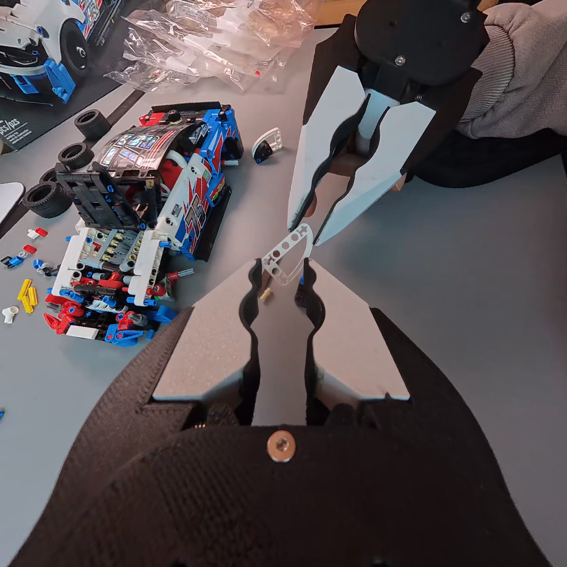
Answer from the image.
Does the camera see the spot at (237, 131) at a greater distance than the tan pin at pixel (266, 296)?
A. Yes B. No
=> A
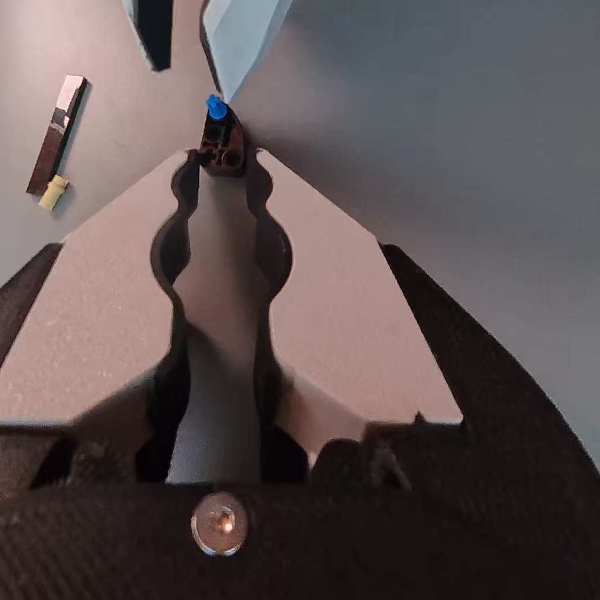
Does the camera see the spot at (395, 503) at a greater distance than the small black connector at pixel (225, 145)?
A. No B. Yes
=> A
